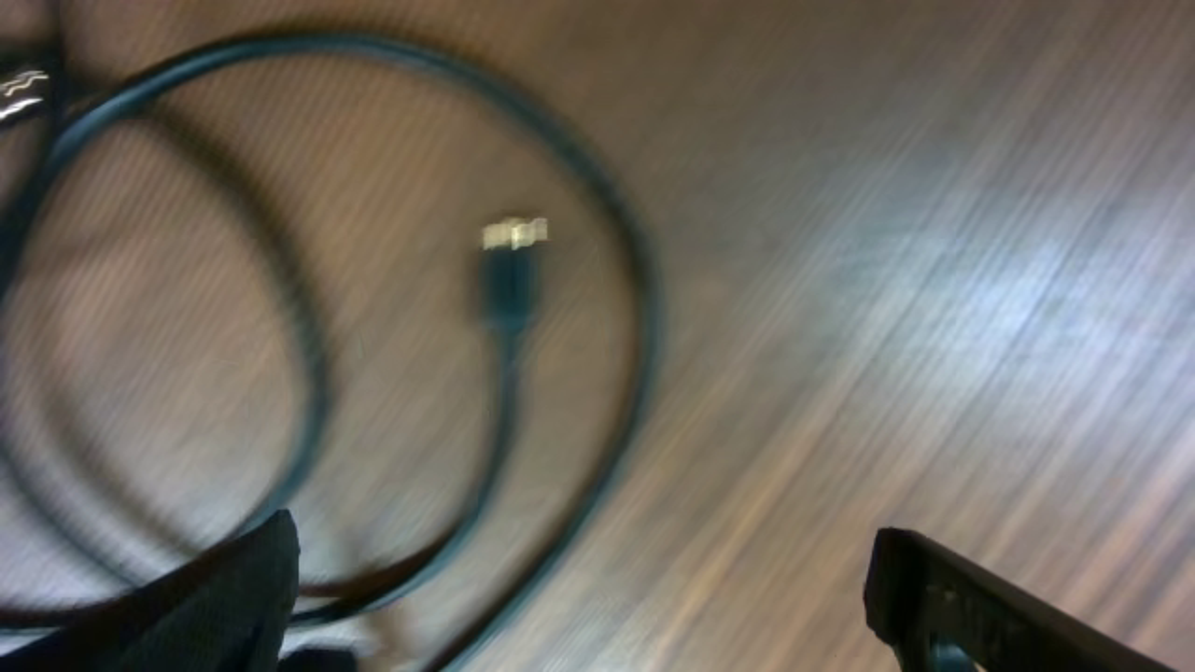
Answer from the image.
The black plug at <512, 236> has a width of 1.5 centimeters.
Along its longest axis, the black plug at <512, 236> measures 3.1 centimeters.
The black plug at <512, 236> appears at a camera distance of 16.3 centimeters.
